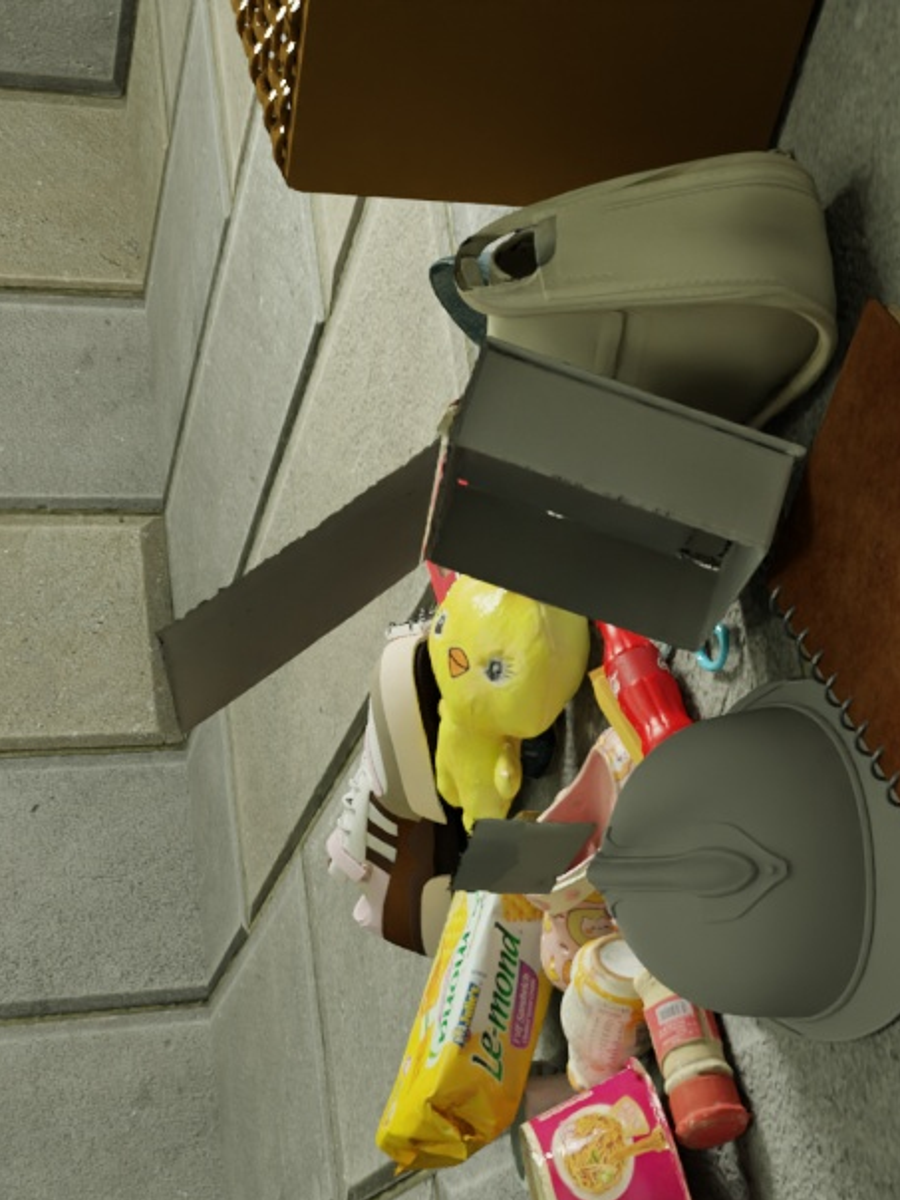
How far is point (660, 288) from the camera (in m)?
0.857
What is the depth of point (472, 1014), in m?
1.220
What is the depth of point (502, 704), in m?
1.180
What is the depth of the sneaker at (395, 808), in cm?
138.3
